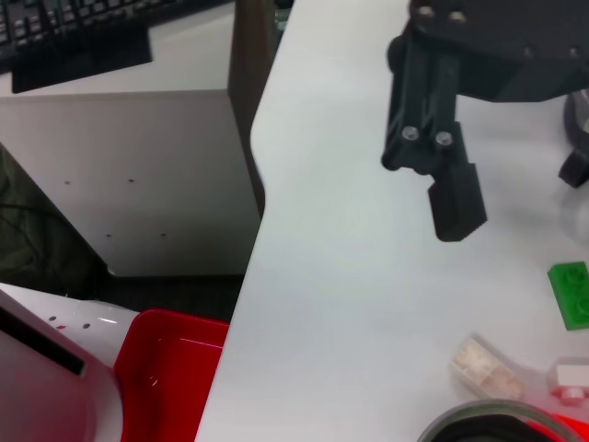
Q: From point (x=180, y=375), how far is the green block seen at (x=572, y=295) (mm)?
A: 613
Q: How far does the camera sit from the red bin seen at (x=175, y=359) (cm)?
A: 78.6
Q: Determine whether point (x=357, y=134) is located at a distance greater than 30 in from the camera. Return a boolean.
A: False
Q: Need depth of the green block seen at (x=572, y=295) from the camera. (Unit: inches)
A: 10.6
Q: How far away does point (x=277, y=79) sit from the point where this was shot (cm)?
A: 36.7
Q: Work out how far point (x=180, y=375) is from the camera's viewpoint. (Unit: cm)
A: 77.6
